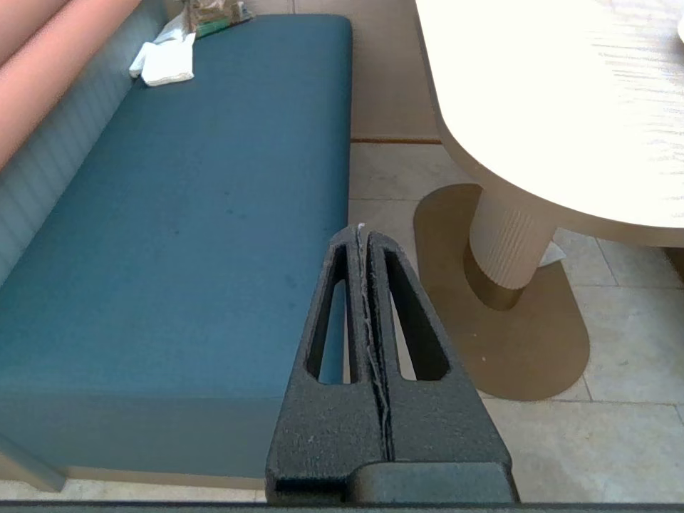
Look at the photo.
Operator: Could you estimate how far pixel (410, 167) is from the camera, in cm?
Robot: 159.4 cm
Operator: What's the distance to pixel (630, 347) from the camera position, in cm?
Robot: 116.2 cm
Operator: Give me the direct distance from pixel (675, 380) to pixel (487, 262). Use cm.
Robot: 50.4 cm
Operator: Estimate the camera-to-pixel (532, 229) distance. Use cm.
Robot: 98.6 cm
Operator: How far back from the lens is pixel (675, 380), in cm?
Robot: 110.5 cm
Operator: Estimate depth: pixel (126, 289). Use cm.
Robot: 64.3 cm
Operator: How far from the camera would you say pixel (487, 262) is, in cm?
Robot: 112.6 cm
